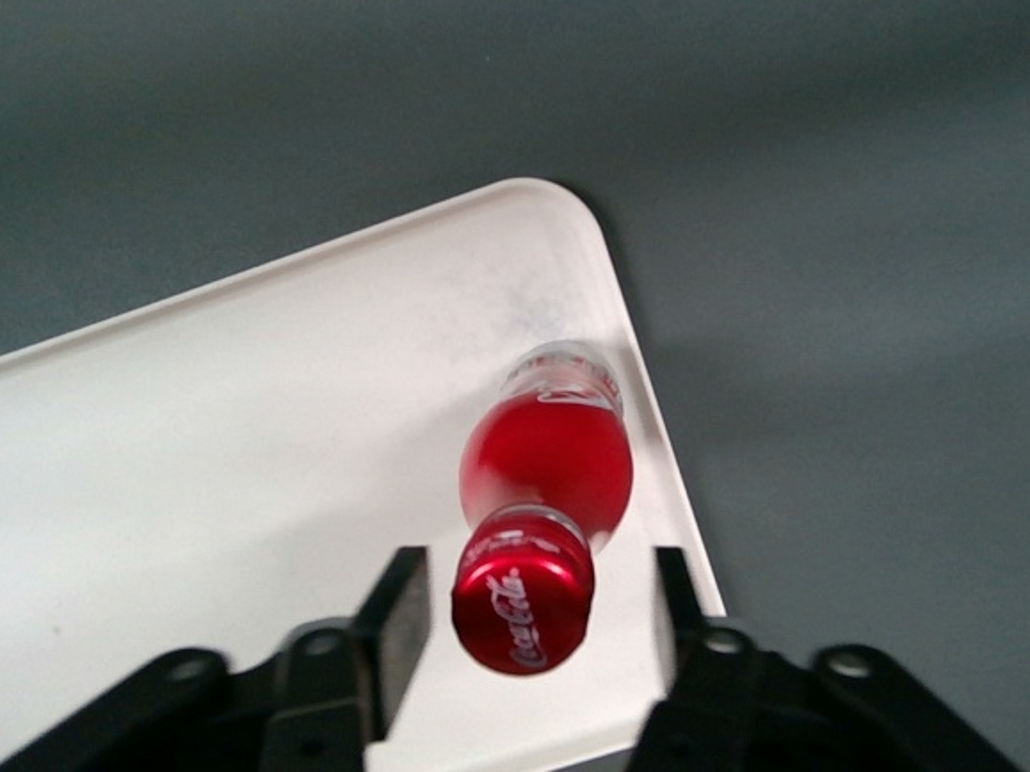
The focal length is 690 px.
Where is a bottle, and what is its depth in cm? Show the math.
Pixel: (548, 461)
Edge pixels: (460, 482), (612, 531)
Size in pixels = sqrt((612 - 460)^2 + (531 - 482)^2) = 160 px
Actual size ≈ 4.6 cm
Depth = focal length * actual size / size in pixels = 690 * 4.6 / 160 = 19.8 cm
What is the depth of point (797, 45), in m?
0.288
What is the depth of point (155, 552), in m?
0.317
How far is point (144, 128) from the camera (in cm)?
29.1
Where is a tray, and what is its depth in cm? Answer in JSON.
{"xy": [219, 456], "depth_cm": 31.1}
